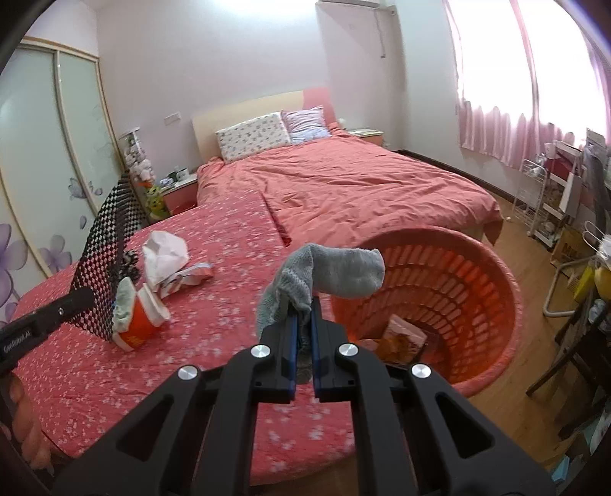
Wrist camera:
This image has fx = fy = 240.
How do pixel x=366, y=104 and pixel x=425, y=181 compare, which is closer to the camera?
Pixel x=425, y=181

Tell me by how much pixel x=343, y=115 is farther from the camera than pixel x=280, y=109.
0.34 m

Roughly how far is pixel x=395, y=377 from pixel x=425, y=181 in the actual scene?
1.21 m

I need the actual distance from pixel x=280, y=109 to pixel x=299, y=150, not the on-screen one.
0.67 m

Tell me if pixel x=299, y=150 is farther away than pixel x=395, y=377. Write 1 for yes and 0 for no.
1

Need depth of pixel x=145, y=394 from the camera.
0.18 m

